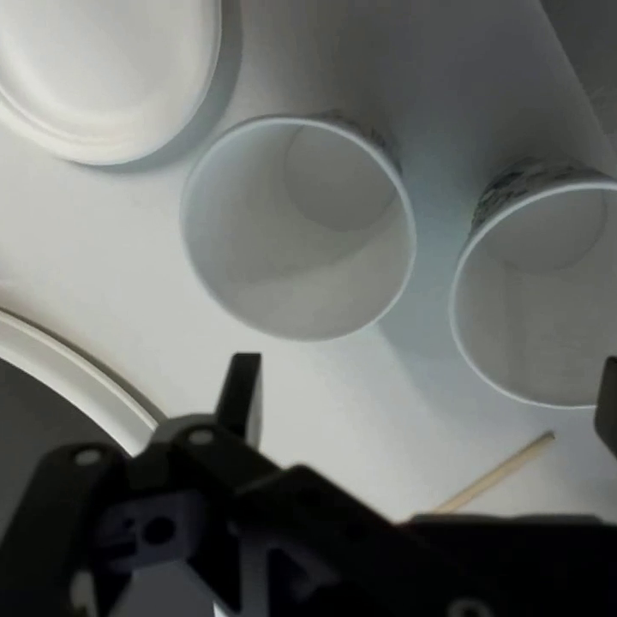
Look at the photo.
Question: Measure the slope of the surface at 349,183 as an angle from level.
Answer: 1 degree

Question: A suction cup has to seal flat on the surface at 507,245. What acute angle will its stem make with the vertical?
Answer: 4 degrees

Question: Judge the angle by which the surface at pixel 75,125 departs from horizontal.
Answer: 21 degrees

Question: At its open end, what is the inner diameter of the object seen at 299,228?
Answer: 8.1 cm

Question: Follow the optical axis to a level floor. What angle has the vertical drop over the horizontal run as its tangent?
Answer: 62 degrees

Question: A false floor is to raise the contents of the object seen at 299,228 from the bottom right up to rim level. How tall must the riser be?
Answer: 10.7 cm

